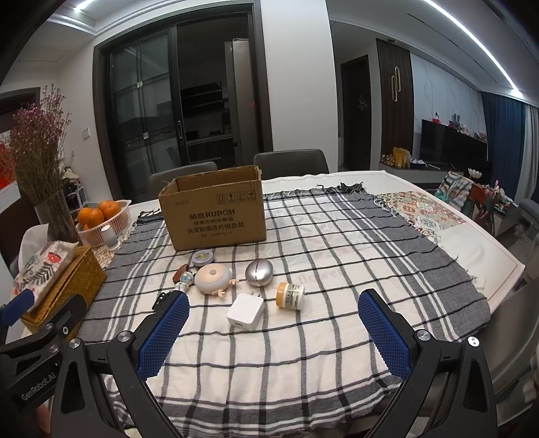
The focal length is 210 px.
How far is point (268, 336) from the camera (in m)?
0.28
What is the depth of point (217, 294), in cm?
35.8
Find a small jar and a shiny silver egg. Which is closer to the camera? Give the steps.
Small jar: at (290, 295), depth ~ 30.2 cm
Shiny silver egg: at (258, 269), depth ~ 36.9 cm
Compare the depths: 30.2 < 36.9
Answer: small jar
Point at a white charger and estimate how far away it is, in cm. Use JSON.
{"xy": [246, 309], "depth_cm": 30.0}
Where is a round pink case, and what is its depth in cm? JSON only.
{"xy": [213, 278], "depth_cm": 35.2}
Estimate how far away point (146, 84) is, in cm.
119.4
